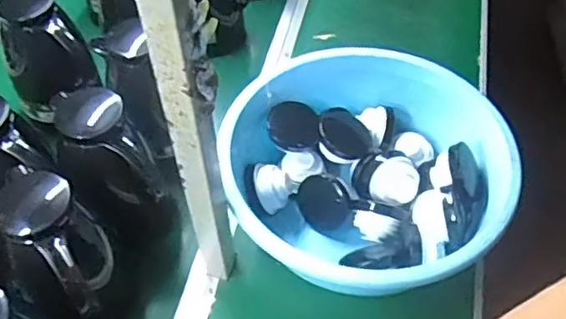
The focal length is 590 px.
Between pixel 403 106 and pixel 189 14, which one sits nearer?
pixel 189 14

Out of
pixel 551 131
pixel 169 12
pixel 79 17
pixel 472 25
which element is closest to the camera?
pixel 169 12

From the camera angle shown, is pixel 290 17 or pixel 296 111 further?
pixel 290 17

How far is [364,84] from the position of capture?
2.865 ft

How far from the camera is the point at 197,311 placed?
0.78m

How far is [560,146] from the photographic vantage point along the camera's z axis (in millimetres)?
2109

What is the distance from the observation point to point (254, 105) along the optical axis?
82.7cm

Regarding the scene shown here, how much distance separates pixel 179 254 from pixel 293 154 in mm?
232

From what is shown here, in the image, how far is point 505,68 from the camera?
1.96m

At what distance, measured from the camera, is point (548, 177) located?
7.131 ft

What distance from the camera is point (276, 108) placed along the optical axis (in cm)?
82.1

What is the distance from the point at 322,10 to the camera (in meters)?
1.16

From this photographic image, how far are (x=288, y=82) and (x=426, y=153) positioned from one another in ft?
0.74

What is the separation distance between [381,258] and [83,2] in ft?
2.36

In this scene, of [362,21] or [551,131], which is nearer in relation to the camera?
[362,21]

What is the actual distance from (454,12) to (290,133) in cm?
65.2

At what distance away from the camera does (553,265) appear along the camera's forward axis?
7.266 ft

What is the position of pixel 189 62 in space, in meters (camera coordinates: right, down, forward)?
(-0.077, -0.080, 0.488)

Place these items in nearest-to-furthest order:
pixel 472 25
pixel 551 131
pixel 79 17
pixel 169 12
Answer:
pixel 169 12 → pixel 79 17 → pixel 472 25 → pixel 551 131

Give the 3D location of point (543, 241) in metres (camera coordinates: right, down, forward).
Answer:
(0.984, 0.310, 2.237)

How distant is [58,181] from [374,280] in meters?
0.35

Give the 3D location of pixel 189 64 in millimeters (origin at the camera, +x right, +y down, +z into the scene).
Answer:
(-77, -78, 488)
